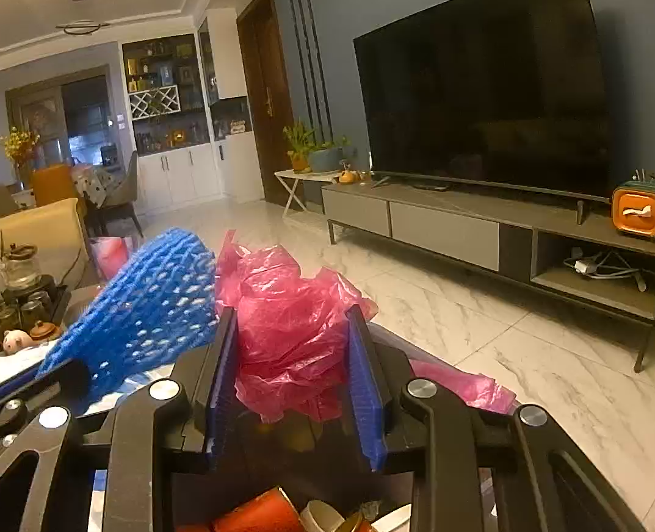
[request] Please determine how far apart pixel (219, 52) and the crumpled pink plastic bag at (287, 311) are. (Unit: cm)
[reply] Roughly 448.8 cm.
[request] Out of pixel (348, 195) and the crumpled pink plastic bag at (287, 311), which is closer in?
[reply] The crumpled pink plastic bag at (287, 311).
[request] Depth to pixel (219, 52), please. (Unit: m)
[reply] Roughly 3.682 m.
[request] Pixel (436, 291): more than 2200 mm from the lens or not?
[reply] Nope.
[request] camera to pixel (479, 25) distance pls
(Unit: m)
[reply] Roughly 1.172 m.
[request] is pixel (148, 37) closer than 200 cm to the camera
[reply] Nope.
